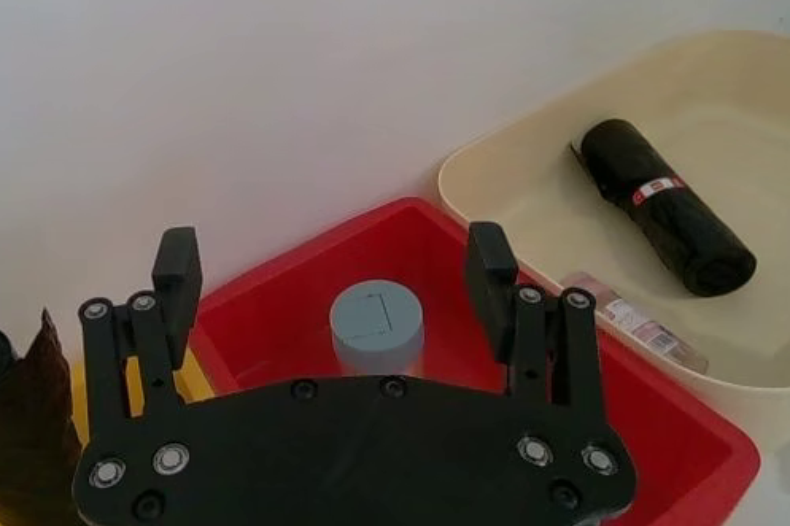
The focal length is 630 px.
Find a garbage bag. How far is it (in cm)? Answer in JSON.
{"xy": [666, 207], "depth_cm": 43.4}
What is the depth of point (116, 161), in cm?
33.4
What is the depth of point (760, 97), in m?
0.540
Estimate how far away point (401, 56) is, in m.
0.398
